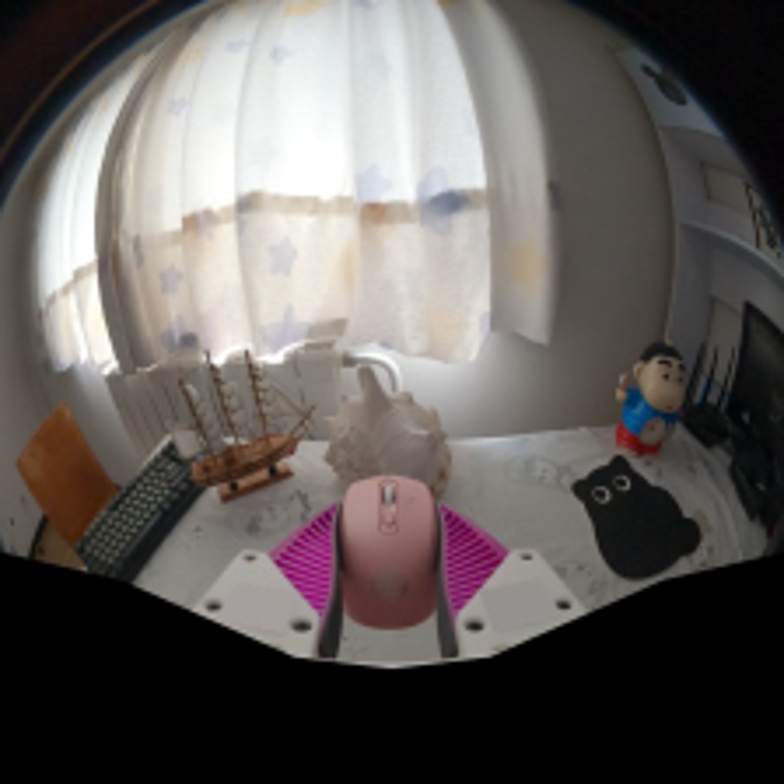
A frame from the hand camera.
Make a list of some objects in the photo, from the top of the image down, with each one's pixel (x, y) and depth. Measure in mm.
white radiator: [148, 404]; 714 mm
large white seashell: [376, 432]; 386 mm
wooden model ship: [253, 456]; 414 mm

